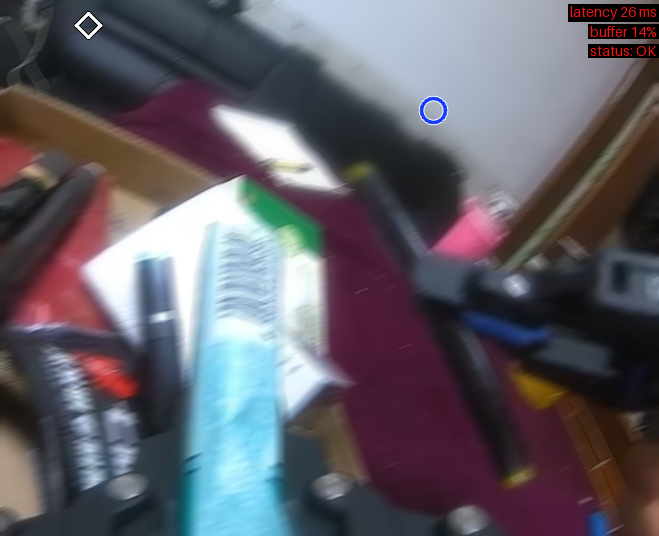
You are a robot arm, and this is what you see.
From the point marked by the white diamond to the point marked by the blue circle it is 1431mm.
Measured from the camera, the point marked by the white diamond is 1147mm away.
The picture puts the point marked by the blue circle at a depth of 1858mm.
